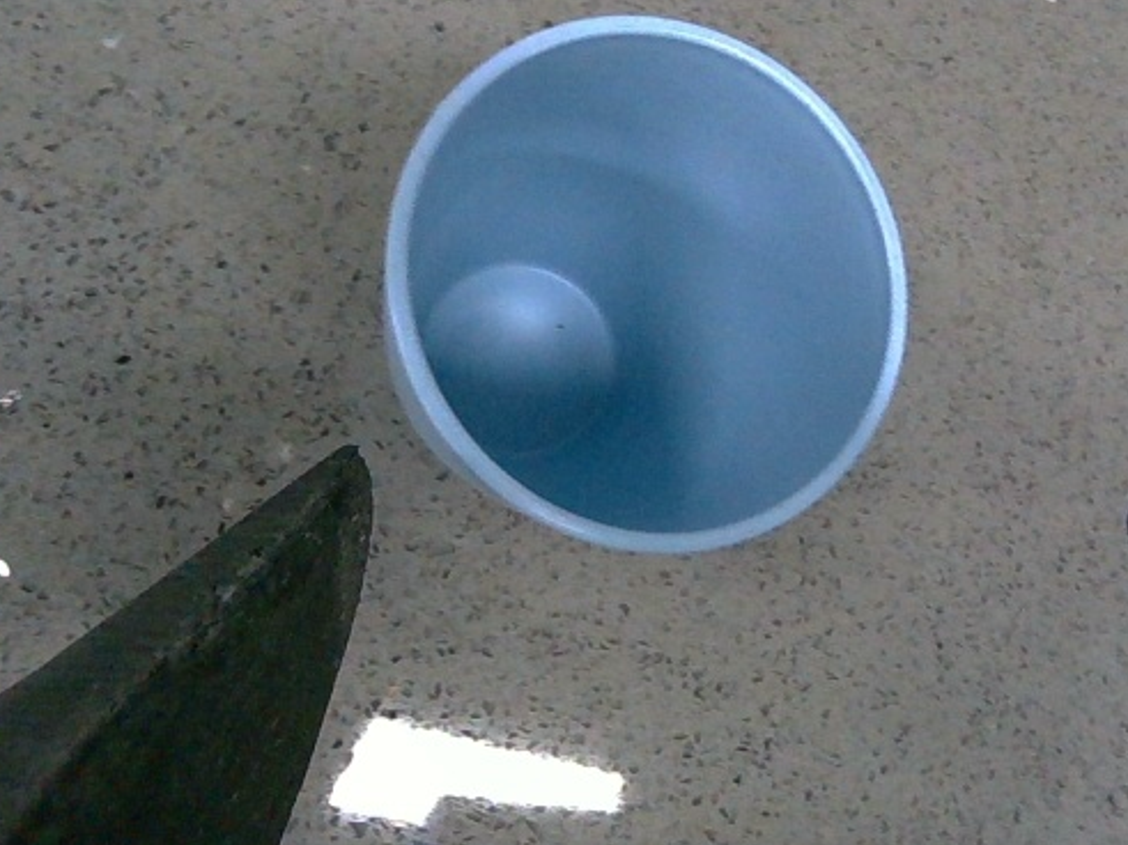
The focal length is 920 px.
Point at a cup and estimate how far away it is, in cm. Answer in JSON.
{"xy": [653, 285], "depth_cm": 20.7}
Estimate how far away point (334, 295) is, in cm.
21.0
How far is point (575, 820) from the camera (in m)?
0.207
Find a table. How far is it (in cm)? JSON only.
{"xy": [474, 770], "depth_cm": 20.1}
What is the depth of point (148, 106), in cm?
20.4
